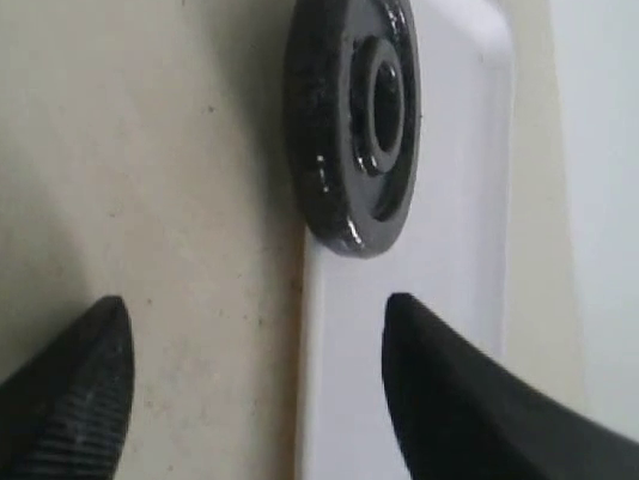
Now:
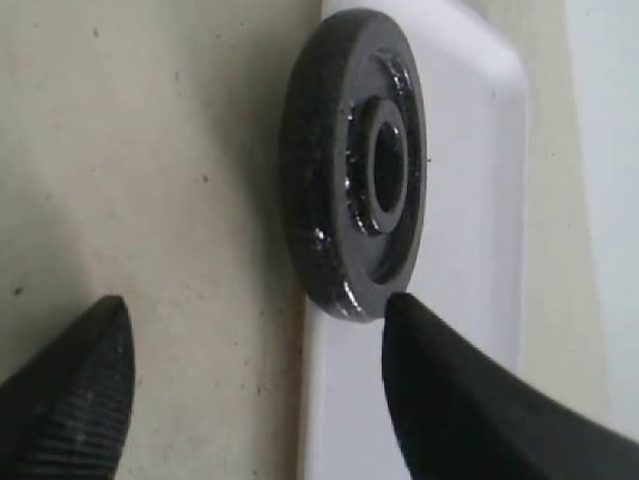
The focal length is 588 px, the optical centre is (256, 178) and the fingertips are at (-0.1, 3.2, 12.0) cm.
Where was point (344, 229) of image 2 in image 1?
[346, 158]
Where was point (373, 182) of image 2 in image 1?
[373, 120]
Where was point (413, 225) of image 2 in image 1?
[408, 166]
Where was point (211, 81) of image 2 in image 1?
[216, 10]
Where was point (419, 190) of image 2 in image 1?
[414, 135]
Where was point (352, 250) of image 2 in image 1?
[354, 183]
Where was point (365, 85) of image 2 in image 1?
[364, 23]
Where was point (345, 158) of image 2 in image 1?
[348, 89]
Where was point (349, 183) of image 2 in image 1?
[351, 117]
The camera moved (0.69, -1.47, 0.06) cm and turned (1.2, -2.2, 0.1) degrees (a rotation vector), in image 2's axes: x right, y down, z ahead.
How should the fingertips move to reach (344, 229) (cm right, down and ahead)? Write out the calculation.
In image 1: (346, 158)
Lens distortion: small
Corrected for the turn = (346, 158) rotated by (-1.2, 2.2, -0.1) degrees = (369, 170)
Parallax in y = 170 - 229 = -59 px
Pixels from centre = 170 - 178 = -8 px
Depth = (focal length * move down - pixels from centre * move ahead) / parallax = (588 * (-1.47) - (-8) * 0.06) / (-59) = (-864.36 - (-0.48)) / (-59) = -863.88 / (-59) = 14.6 cm
Right of the camera = (x - centre x) * depth / focal length = (344 - 256) * 14.6 / 588 = 2.2 cm
Down from the camera = (y - centre y) * depth / focal length = (229 - 178) * 14.6 / 588 = 1.3 cm
From the fingertips = (right, down, depth) - fingertips = (2.2, 1.3, 14.6) - (-0.1, 3.2, 12.0) = (2.3, -1.9, 2.6) cm
Between the fingers? no
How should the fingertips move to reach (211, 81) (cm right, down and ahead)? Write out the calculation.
In image 1: (216, 10)
Lens distortion: small
Corrected for the turn = (216, 10) rotated by (-1.2, 2.2, -0.1) degrees = (239, 24)
Parallax in y = 24 - 81 = -57 px
Pixels from centre = 24 - 178 = -154 px
Depth = (focal length * move down - pixels from centre * move ahead) / parallax = (588 * (-1.47) - (-154) * 0.06) / (-57) = (-864.36 - (-9.24)) / (-57) = -855.12 / (-57) = 15.0 cm
Right of the camera = (x - centre x) * depth / focal length = (211 - 256) * 15.0 / 588 = -1.1 cm
Down from the camera = (y - centre y) * depth / focal length = (81 - 178) * 15.0 / 588 = -2.5 cm
From the fingertips = (right, down, depth) - fingertips = (-1.1, -2.5, 15.0) - (-0.1, 3.2, 12.0) = (-1.0, -5.7, 3.0) cm
Between the fingers? no
